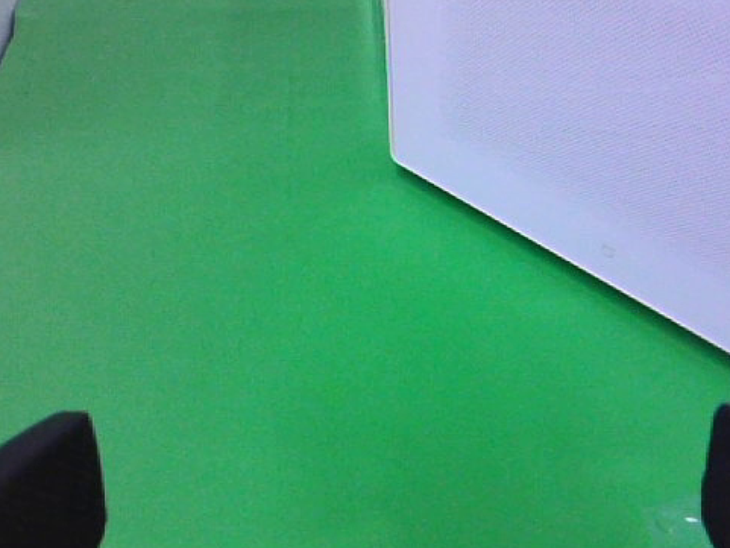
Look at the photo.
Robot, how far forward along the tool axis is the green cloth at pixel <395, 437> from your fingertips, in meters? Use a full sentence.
The remaining forward travel before the fingers are even with the green cloth at pixel <395, 437> is 0.239 m.

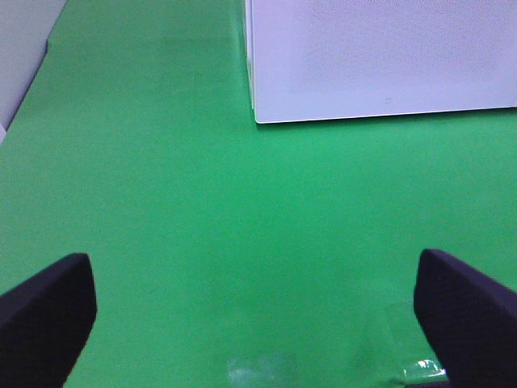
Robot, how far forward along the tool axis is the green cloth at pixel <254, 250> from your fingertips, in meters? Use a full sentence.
The remaining forward travel before the fingers are even with the green cloth at pixel <254, 250> is 0.255 m.

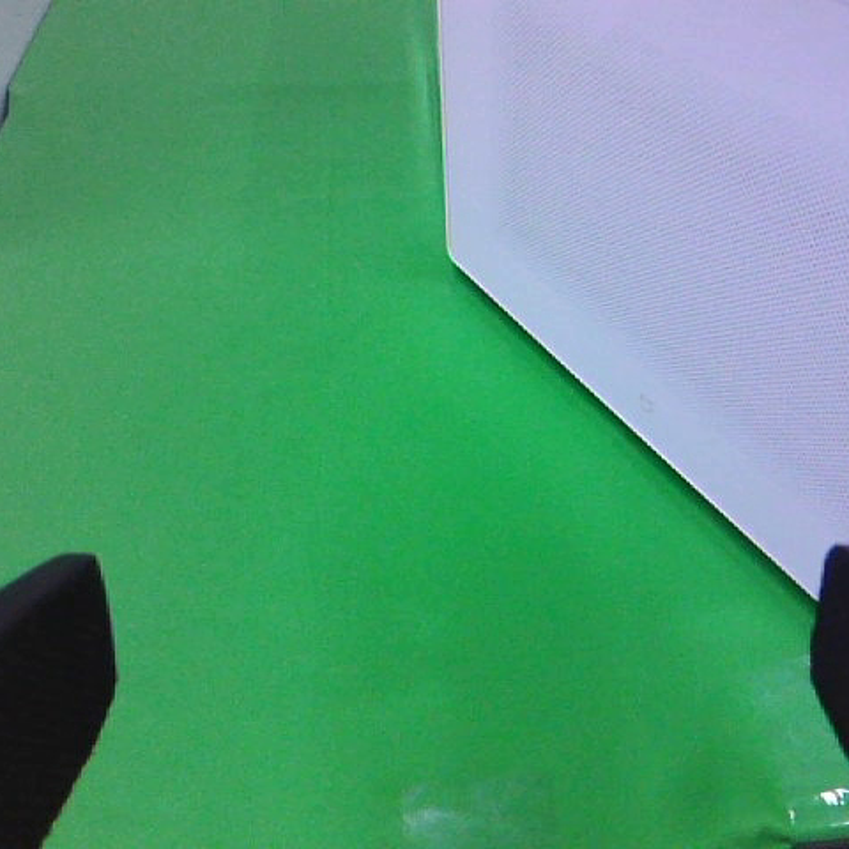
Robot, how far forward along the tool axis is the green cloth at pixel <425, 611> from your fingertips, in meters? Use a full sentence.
The remaining forward travel before the fingers are even with the green cloth at pixel <425, 611> is 0.226 m.

